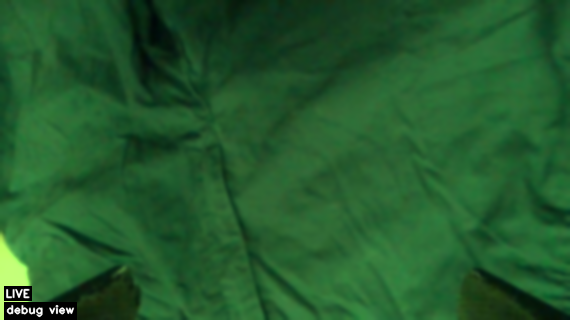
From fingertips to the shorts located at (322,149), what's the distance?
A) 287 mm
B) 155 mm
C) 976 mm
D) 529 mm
B
